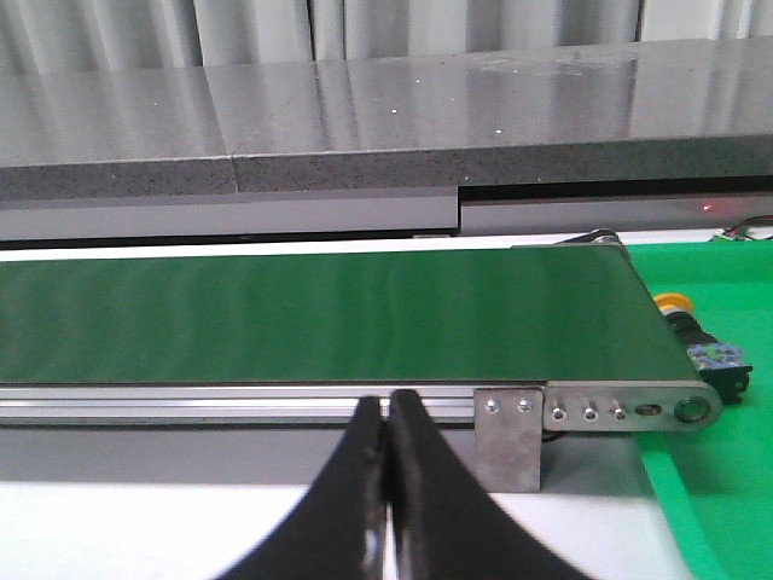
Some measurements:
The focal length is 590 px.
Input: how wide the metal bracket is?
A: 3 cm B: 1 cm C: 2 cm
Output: A: 3 cm
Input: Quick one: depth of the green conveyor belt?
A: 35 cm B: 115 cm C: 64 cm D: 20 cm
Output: A: 35 cm
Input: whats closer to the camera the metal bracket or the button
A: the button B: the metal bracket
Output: B: the metal bracket
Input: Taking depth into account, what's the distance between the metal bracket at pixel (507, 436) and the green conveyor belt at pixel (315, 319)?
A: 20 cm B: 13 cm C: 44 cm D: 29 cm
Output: B: 13 cm
